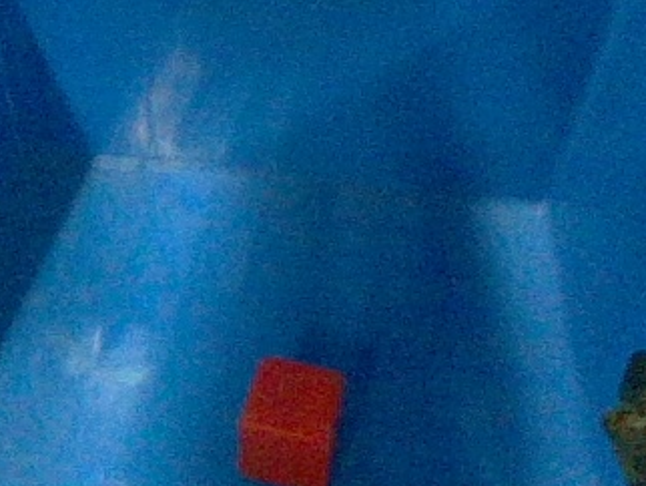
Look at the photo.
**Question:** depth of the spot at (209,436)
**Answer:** 35.1 centimeters

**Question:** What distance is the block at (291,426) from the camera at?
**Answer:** 30.7 centimeters

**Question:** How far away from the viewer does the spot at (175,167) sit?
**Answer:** 47.8 centimeters

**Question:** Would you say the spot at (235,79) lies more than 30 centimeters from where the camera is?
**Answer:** yes

